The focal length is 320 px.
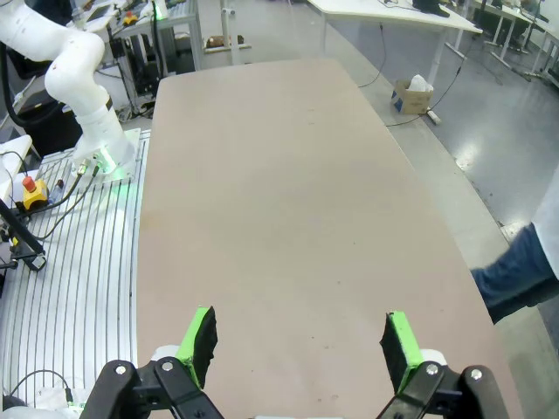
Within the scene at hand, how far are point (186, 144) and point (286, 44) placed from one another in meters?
2.96

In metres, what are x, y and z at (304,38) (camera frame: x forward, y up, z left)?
(3.197, 2.094, -0.278)

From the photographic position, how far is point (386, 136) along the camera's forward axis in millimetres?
738

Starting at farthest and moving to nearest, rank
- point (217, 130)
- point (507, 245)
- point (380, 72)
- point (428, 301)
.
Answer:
point (380, 72) → point (507, 245) → point (217, 130) → point (428, 301)

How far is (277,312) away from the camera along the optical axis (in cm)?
48.1

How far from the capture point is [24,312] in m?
0.59

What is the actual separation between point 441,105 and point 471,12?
1846 millimetres

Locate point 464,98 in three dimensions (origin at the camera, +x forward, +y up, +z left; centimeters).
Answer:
(255.6, 120.2, -181.2)

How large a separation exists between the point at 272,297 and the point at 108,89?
8.042ft

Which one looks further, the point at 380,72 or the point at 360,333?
the point at 380,72

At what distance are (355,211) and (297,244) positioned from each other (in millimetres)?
137

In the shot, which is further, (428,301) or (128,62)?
(128,62)

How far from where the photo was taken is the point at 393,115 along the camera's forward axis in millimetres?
2292

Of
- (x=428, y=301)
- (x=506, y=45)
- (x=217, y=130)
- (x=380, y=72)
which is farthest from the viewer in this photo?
(x=506, y=45)

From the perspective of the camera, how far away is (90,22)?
1.82 metres

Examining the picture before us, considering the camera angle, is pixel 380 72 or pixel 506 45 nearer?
pixel 380 72

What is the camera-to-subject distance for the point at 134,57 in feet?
6.80

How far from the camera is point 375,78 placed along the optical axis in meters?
2.66

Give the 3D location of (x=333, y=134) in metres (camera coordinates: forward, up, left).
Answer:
(0.737, 0.208, -0.129)

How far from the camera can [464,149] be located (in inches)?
82.23

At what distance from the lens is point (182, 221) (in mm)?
588

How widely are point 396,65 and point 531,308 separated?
2.62m

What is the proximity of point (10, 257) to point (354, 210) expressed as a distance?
2.692 ft
